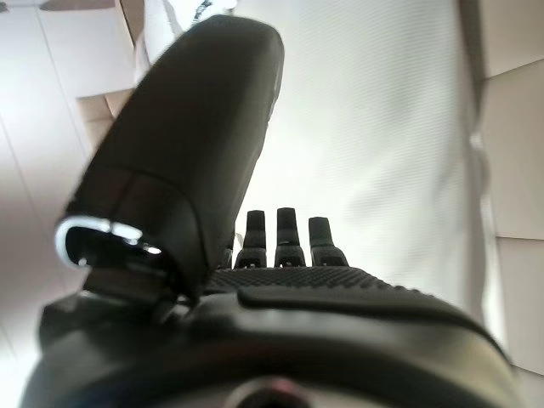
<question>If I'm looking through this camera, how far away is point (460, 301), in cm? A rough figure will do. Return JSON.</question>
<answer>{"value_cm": 37}</answer>
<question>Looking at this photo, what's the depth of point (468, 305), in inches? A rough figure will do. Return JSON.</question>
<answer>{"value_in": 15}</answer>
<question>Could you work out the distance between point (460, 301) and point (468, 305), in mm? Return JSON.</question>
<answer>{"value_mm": 26}</answer>
